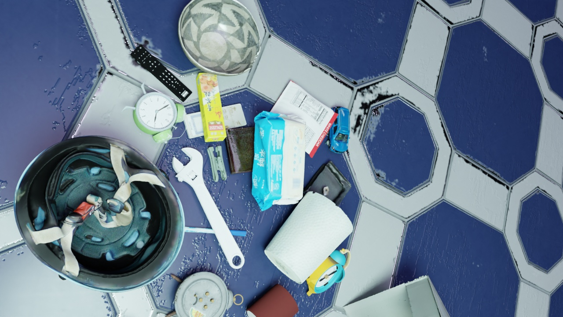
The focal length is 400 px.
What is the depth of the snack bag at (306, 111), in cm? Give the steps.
Opposite edges: (276, 100), (325, 136)
True size ≈ 14.4 cm
Apparent size = sqrt((325 - 276)^2 + (136 - 100)^2) = 61 px
Distance = focal length * true size / apparent size = 400 * 14.4 / 61 = 94.4 cm
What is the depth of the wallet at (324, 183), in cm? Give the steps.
Opposite edges: (331, 161), (311, 191)
True size ≈ 8.8 cm
Apparent size = sqrt((331 - 311)^2 + (191 - 161)^2) = 36 px
Distance = focal length * true size / apparent size = 400 * 8.8 / 36 = 97.8 cm
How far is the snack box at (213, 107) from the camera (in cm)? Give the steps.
Opposite edges: (205, 72), (215, 141)
True size ≈ 14.8 cm
Apparent size = sqrt((215 - 205)^2 + (141 - 72)^2) = 70 px
Distance = focal length * true size / apparent size = 400 * 14.8 / 70 = 84.6 cm
